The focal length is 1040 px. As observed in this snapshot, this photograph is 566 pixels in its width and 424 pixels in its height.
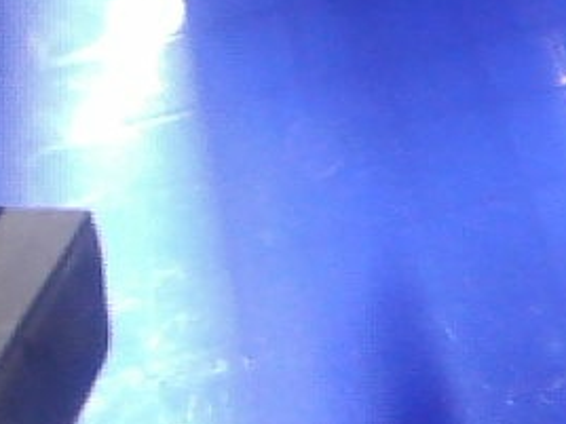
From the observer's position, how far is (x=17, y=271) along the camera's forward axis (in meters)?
0.104

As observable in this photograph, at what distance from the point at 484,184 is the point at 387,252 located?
0.129ft

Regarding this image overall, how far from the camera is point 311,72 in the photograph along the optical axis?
369mm

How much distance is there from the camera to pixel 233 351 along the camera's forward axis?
32.5 centimetres

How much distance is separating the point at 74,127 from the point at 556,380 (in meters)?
0.182

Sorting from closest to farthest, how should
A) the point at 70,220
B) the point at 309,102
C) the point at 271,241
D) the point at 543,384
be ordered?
the point at 70,220, the point at 543,384, the point at 271,241, the point at 309,102

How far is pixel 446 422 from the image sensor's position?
30.5 cm

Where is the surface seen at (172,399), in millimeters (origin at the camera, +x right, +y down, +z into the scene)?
(-31, 53, 321)

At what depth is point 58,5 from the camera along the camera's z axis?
0.398m

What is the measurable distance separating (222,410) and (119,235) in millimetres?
69

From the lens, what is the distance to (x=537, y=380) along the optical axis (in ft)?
1.003

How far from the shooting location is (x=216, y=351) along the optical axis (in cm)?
32.6

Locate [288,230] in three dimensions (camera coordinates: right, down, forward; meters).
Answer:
(0.002, 0.006, 0.340)

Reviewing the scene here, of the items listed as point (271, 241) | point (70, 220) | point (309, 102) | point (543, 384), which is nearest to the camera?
point (70, 220)

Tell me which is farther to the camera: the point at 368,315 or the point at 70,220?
the point at 368,315

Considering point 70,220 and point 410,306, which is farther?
point 410,306

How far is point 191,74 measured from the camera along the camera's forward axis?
375 millimetres

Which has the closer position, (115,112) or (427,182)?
(427,182)

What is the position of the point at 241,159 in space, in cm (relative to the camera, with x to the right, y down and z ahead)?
(-1.4, -1.8, 35.6)

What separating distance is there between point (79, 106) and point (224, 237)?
77mm

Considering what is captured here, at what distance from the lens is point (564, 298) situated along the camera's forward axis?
0.315m

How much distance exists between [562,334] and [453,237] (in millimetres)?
45

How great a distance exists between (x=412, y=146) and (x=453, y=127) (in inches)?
0.61
